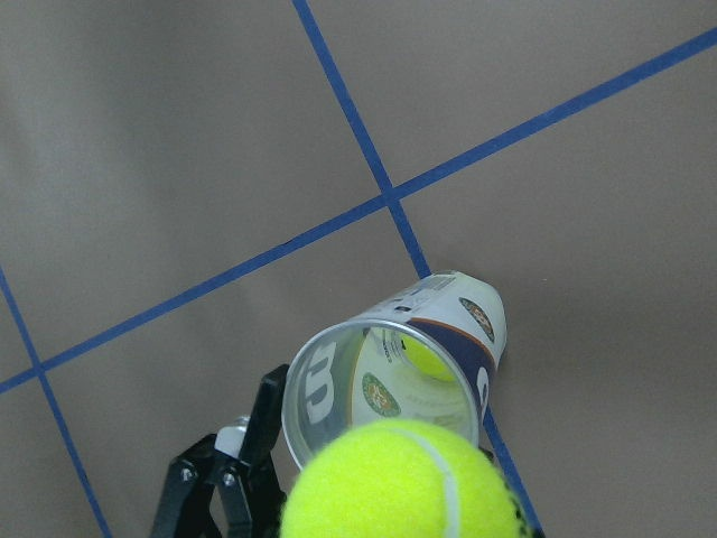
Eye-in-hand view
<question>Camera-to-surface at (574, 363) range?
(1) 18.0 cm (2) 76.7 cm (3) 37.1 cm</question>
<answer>3</answer>
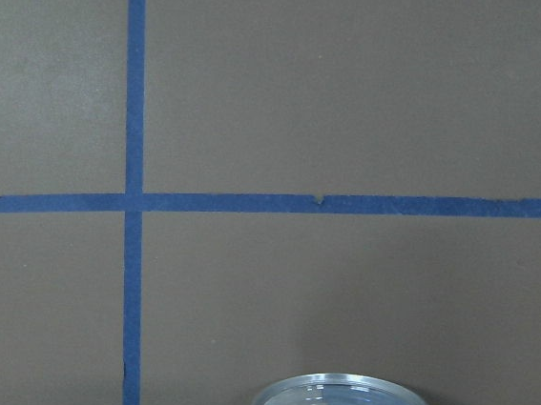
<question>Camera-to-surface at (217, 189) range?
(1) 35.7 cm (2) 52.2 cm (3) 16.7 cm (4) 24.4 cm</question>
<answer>4</answer>
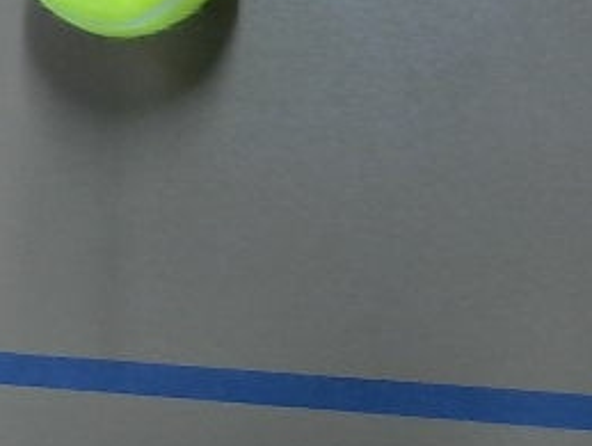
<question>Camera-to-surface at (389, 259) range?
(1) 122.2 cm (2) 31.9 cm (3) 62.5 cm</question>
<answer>2</answer>
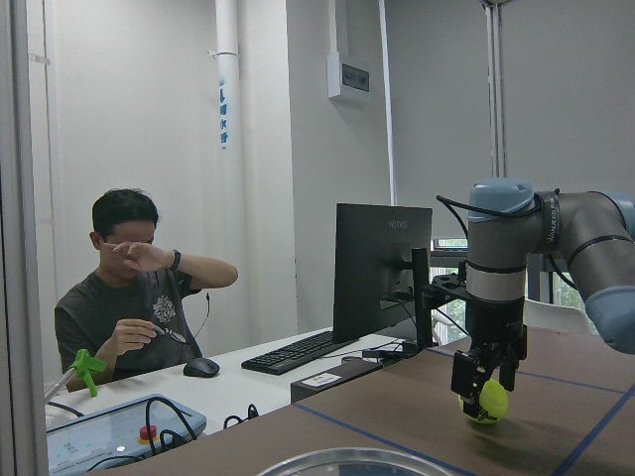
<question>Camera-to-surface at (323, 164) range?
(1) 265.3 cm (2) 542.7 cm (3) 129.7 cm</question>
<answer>1</answer>
